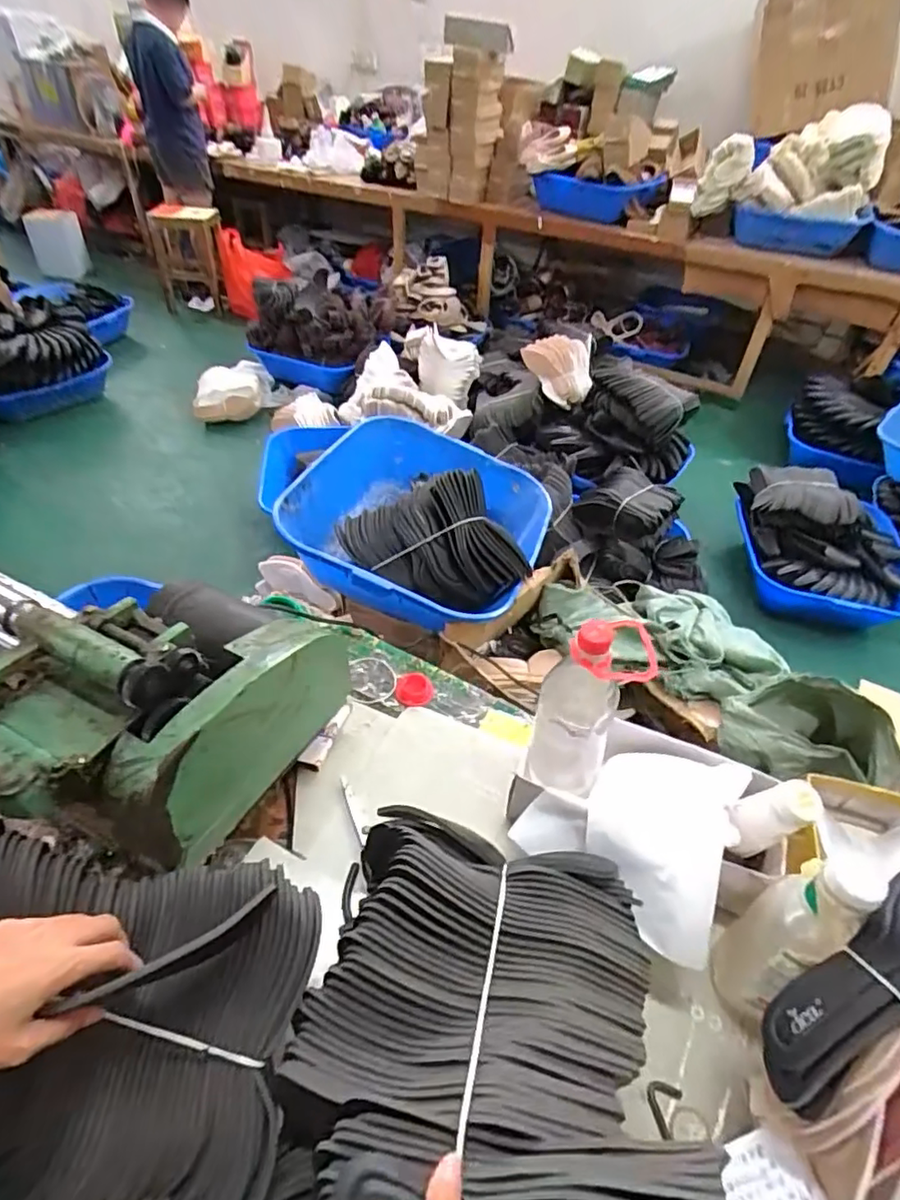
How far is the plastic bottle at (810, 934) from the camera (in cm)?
53.5
